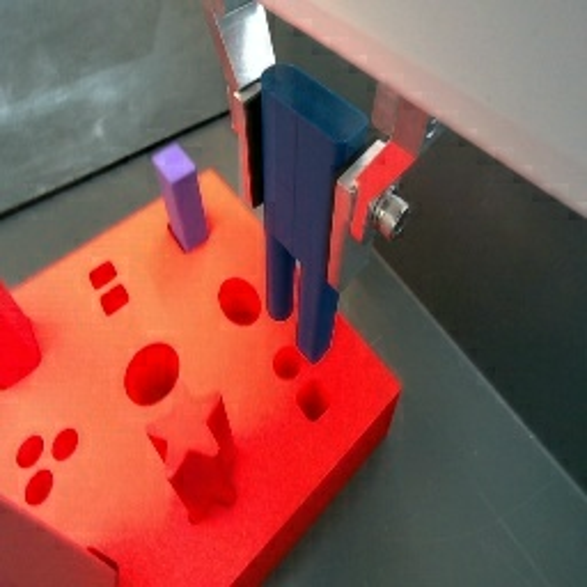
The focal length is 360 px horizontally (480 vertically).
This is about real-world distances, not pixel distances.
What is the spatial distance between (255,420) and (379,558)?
0.329ft

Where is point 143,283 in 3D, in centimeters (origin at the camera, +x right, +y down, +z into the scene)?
(-10.8, -0.6, 26.9)

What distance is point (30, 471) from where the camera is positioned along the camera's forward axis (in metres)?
0.202

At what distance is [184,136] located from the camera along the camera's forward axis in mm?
454

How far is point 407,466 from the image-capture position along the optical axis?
0.244 meters

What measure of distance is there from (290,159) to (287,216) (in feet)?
0.070

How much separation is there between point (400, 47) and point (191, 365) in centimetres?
19.6

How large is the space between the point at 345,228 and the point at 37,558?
5.29 inches

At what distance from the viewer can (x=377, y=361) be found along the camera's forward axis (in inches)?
9.04

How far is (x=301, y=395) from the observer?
227 mm

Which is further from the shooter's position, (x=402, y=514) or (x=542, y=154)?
(x=402, y=514)

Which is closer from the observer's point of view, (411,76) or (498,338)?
(411,76)

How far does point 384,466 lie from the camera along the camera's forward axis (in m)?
0.245

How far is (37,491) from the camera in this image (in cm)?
20.2

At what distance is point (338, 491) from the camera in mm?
235

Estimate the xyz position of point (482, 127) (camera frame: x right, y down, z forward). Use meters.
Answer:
(0.036, -0.023, 0.065)

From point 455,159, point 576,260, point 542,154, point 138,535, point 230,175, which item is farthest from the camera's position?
point 230,175

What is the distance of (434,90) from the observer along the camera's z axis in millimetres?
69

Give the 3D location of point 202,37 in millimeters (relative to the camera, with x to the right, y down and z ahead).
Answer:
(-109, -251, 464)

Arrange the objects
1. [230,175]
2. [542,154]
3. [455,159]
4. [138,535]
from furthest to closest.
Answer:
[230,175] → [455,159] → [138,535] → [542,154]

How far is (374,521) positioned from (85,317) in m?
0.225

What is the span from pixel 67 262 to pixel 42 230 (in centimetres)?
13.4

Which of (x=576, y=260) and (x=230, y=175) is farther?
(x=230, y=175)
